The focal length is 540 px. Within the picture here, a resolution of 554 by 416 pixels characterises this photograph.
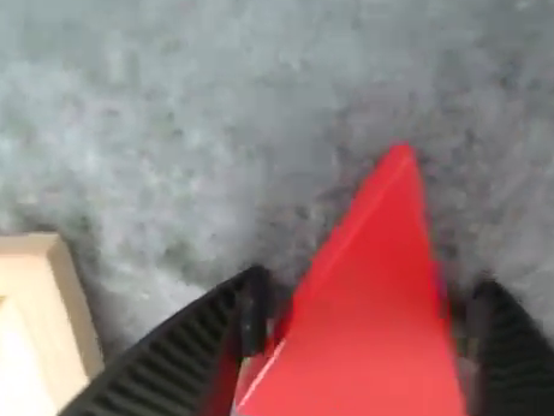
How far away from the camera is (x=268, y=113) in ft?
0.34

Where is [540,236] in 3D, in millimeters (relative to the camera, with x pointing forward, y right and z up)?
(109, 53, -6)

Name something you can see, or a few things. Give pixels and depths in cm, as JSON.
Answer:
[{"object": "red triangle", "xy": [370, 346], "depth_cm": 11.4}]

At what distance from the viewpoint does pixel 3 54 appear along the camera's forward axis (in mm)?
101

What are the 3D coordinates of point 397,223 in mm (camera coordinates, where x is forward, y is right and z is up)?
(102, 23, -3)

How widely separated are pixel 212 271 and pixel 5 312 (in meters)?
0.05

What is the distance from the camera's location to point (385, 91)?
0.326ft

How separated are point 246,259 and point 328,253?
1.8 centimetres

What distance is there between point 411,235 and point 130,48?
62 millimetres

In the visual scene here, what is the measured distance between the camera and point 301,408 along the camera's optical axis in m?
0.12

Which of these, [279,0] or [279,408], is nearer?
[279,0]

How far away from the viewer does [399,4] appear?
0.09 meters

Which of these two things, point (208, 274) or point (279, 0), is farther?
point (208, 274)

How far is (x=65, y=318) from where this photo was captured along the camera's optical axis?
0.373 feet

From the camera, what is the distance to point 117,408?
0.09 meters

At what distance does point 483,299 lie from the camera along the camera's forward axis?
10.8 cm

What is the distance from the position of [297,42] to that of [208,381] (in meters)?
0.06
